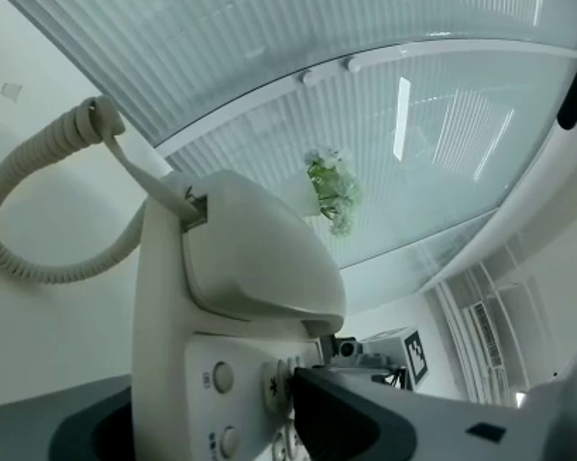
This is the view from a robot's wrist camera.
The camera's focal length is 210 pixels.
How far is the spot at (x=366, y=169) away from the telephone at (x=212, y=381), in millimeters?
695mm
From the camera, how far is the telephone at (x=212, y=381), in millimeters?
46mm
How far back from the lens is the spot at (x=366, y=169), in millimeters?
653mm
